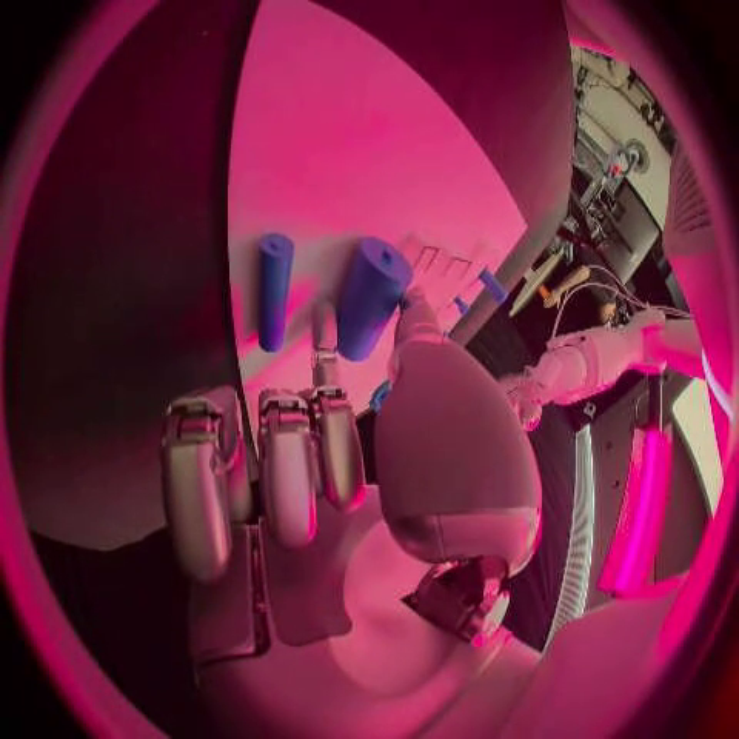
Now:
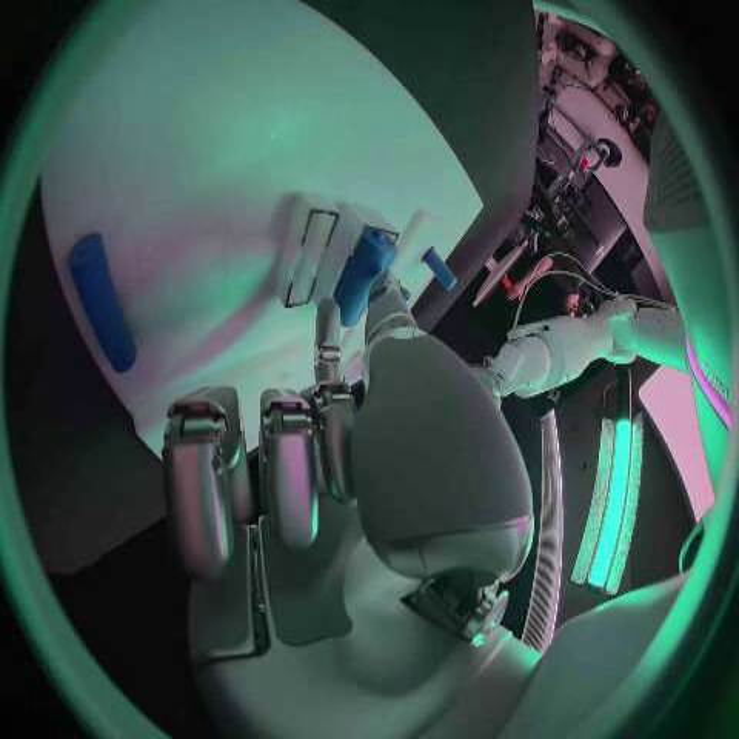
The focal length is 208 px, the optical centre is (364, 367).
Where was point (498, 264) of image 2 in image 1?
[535, 273]
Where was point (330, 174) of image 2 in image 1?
[429, 214]
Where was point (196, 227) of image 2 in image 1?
[341, 244]
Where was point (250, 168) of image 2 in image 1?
[384, 207]
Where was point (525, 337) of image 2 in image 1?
[563, 347]
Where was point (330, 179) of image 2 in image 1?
[429, 217]
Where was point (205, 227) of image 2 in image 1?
[347, 245]
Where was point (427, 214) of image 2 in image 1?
[485, 239]
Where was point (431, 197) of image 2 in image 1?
[490, 225]
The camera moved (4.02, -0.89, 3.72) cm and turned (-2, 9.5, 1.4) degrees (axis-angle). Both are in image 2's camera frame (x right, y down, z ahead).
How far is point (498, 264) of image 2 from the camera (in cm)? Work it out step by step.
Match in image 1: (535, 273)
Lens distortion: too large to triangulate
Estimated depth: about 132.4 cm
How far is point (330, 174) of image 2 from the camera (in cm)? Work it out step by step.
Match in image 1: (429, 214)
Lens distortion: too large to triangulate
Estimated depth: about 9.1 cm
